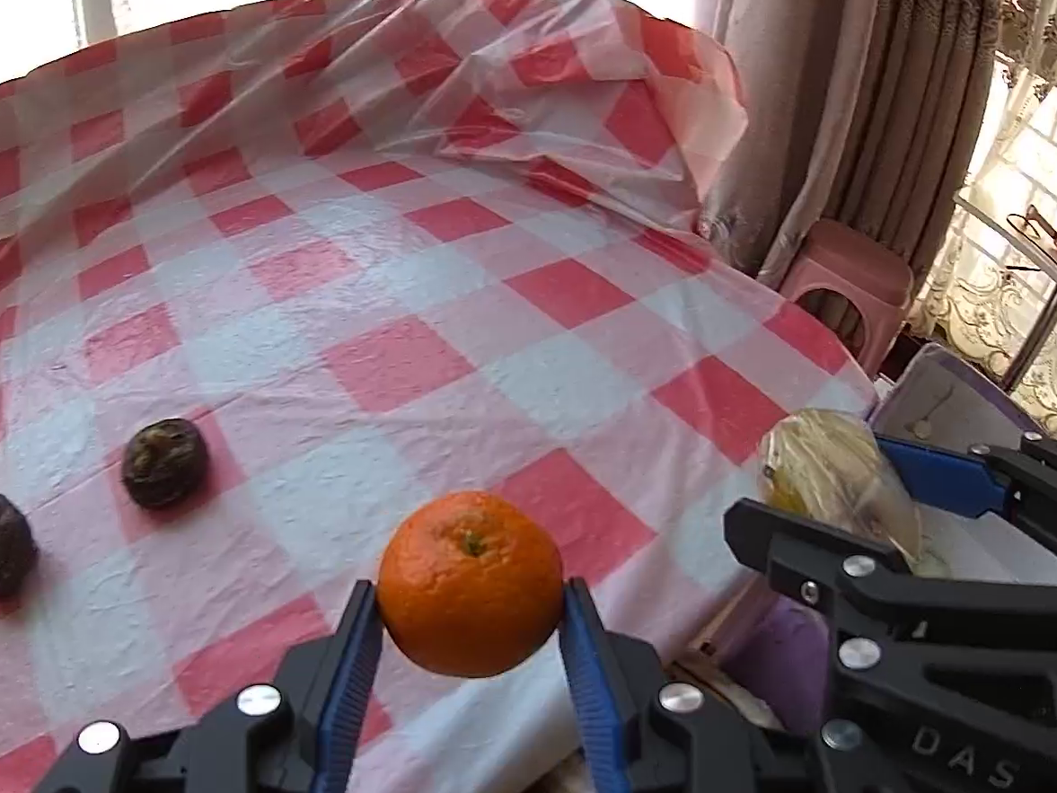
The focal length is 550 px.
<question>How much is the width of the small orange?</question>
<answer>Approximately 37 mm.</answer>
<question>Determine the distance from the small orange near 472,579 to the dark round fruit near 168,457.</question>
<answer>Approximately 144 mm.</answer>
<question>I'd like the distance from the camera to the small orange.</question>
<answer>Approximately 102 mm.</answer>
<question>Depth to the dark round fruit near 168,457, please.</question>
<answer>Approximately 187 mm.</answer>
